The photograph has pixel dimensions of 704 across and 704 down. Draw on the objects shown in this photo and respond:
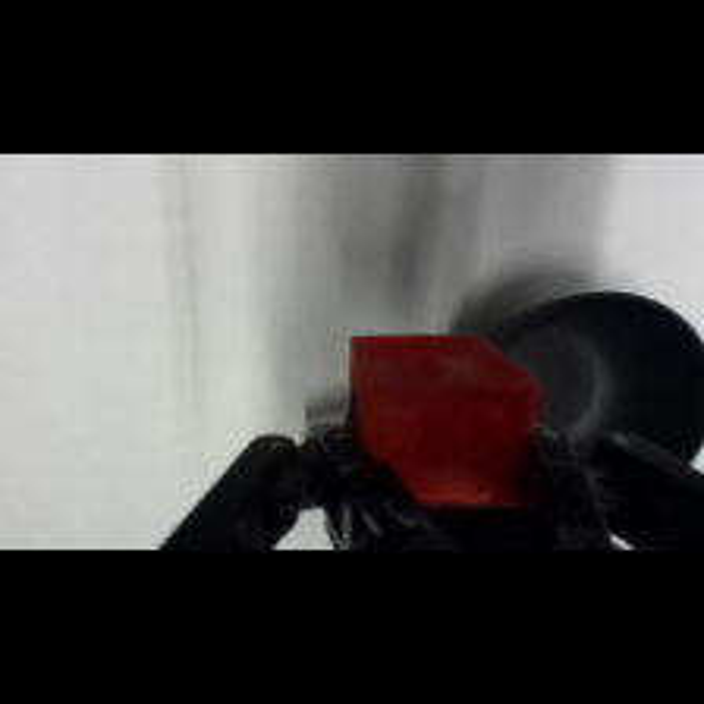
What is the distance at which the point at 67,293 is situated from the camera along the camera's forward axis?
29.6 centimetres

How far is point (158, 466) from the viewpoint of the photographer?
1.088 ft

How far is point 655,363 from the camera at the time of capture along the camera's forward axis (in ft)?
0.920

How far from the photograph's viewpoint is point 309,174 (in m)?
0.279

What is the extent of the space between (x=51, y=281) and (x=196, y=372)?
12.8 cm

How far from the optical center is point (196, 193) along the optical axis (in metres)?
0.281

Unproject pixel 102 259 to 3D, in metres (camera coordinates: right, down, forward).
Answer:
(-0.192, -0.075, 0.291)

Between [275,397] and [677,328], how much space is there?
0.292m

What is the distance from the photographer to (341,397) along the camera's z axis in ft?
1.047

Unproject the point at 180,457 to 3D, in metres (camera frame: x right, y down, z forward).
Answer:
(-0.150, 0.088, 0.330)

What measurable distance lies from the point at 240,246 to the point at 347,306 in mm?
93

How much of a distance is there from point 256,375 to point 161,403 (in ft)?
0.275

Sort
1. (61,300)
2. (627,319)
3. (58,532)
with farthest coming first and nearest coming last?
(58,532) → (61,300) → (627,319)

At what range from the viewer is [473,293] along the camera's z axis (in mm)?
301

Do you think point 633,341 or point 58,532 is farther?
point 58,532

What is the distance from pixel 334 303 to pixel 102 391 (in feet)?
0.679

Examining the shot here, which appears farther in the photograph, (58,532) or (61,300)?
(58,532)

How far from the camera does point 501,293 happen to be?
0.301m

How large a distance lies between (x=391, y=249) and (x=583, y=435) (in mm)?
223

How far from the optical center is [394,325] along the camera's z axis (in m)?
0.306

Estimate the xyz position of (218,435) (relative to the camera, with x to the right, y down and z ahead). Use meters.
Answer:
(-0.116, 0.067, 0.326)

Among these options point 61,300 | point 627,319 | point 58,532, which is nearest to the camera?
point 627,319

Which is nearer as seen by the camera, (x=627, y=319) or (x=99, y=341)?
(x=627, y=319)
